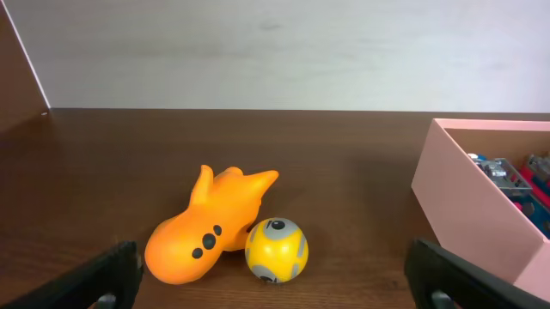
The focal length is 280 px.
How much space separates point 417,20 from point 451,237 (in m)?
0.417

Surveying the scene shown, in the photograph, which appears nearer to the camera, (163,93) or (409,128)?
(409,128)

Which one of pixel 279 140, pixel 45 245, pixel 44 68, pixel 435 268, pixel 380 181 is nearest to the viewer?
pixel 435 268

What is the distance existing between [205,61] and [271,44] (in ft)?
0.456

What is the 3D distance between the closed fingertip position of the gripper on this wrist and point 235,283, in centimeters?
19.2

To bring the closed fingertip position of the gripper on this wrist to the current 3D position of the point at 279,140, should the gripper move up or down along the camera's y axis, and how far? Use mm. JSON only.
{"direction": "up", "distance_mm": 60}

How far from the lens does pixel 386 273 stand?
27.1cm

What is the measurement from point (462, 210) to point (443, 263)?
0.765 feet

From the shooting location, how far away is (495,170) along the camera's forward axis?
0.981ft

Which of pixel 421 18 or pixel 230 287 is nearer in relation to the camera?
pixel 230 287

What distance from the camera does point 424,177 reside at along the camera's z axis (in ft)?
1.134

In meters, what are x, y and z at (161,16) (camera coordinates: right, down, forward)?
(-0.222, -0.266, 0.532)

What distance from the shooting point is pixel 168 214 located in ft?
1.120

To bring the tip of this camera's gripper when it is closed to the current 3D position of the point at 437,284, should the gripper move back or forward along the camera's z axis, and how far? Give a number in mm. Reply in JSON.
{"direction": "back", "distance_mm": 17}

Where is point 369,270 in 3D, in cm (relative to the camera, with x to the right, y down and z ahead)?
(9.2, 11.4, 27.3)

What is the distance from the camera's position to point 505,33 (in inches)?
20.45

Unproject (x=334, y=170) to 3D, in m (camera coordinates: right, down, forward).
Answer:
(0.087, 0.023, 0.419)

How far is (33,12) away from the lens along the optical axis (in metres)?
0.543

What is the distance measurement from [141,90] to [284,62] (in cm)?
32.0

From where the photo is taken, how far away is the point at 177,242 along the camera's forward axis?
0.234 meters

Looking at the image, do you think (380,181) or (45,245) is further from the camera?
(380,181)

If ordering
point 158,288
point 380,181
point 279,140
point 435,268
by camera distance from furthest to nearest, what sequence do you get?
point 279,140
point 380,181
point 158,288
point 435,268

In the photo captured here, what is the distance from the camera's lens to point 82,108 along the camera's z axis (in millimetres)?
633

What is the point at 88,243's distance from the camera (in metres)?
0.303

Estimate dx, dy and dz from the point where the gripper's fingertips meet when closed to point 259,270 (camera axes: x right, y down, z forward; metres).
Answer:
(-0.013, 0.066, 0.146)

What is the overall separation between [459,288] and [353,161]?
1.244 feet

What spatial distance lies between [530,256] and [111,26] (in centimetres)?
69.4
